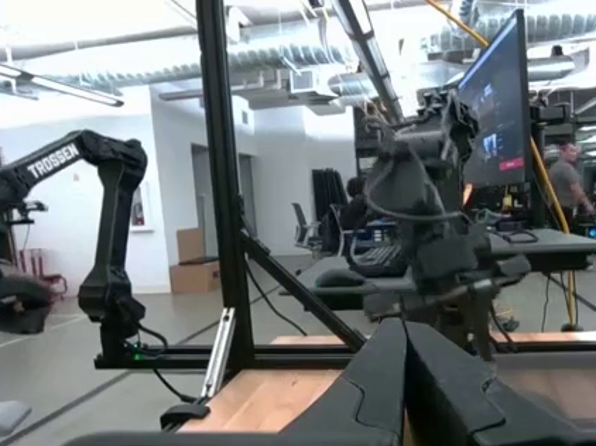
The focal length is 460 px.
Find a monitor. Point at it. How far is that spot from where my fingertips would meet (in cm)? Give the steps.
Where the fingertips would meet: at (408, 334), depth: about 10.9 cm
Monitor: at (495, 82), depth: about 116.2 cm
Ahead = object depth - fingertip depth = 116.2 - 10.9 = 105.3 cm
Right of the fingertips: about 32.4 cm
Down from the fingertips: about -46.1 cm
Distance = sqrt(ahead^2 + right^2 + down^2) = sqrt(105.3^2 + 32.4^2 + (-46.1)^2) = 119.4 cm
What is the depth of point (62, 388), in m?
2.865
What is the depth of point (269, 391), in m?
0.686
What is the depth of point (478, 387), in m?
0.070
